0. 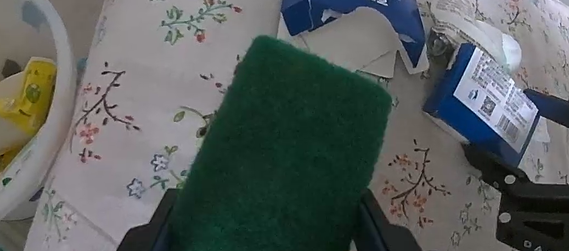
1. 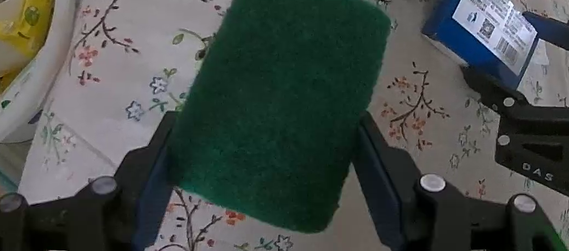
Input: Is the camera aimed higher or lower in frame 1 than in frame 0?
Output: lower
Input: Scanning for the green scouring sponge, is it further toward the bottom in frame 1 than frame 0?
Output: no
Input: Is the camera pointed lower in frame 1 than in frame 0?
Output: yes
